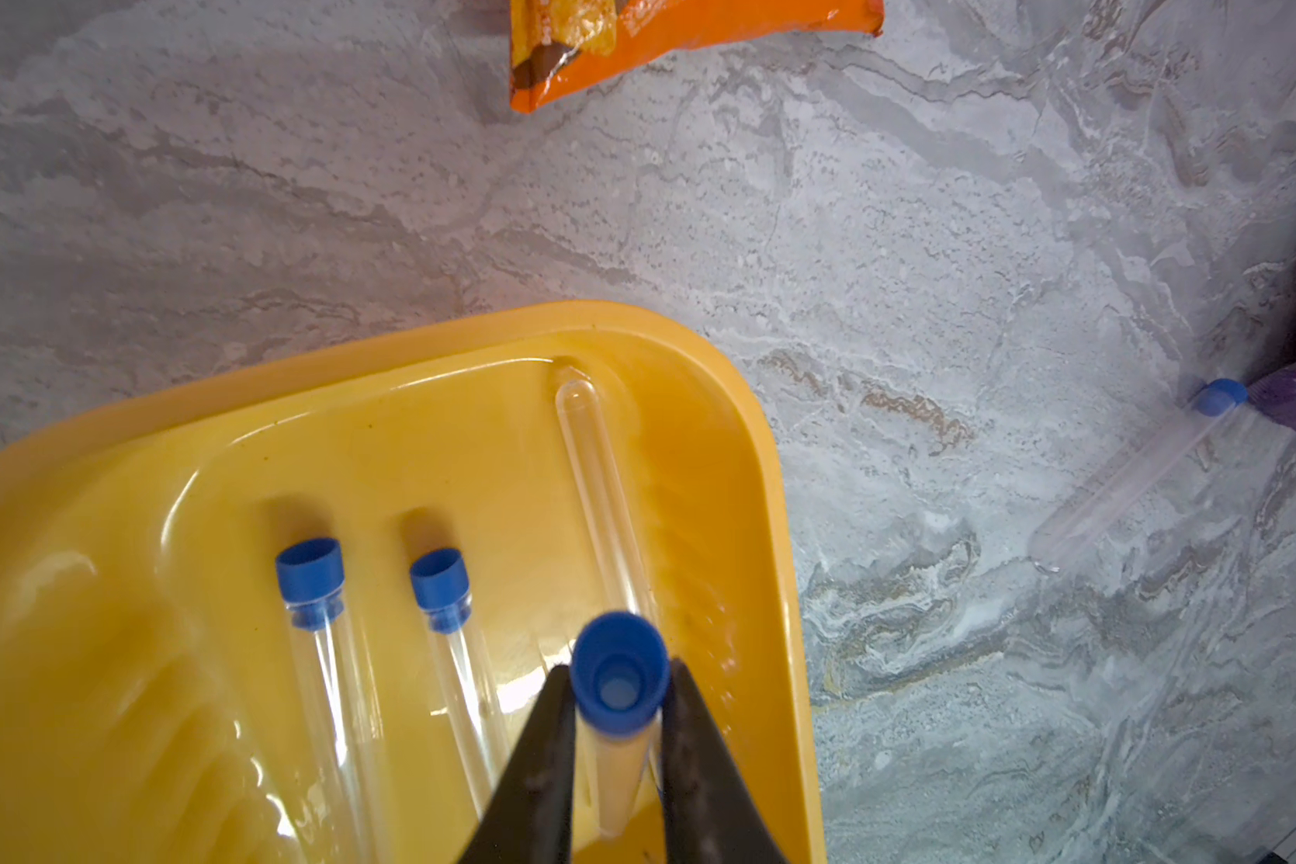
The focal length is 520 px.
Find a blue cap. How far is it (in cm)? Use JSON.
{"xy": [618, 671], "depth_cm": 8.8}
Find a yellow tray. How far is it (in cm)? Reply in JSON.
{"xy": [90, 700], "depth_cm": 11.1}
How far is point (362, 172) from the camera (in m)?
0.142
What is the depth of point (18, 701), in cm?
9.5
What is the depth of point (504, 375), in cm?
15.9
